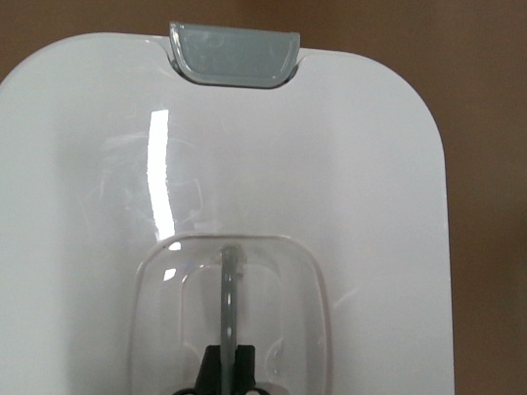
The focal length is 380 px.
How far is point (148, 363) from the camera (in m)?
0.178
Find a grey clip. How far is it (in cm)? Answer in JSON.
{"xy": [213, 55], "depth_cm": 18.7}
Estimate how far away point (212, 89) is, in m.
0.190
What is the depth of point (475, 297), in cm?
40.4
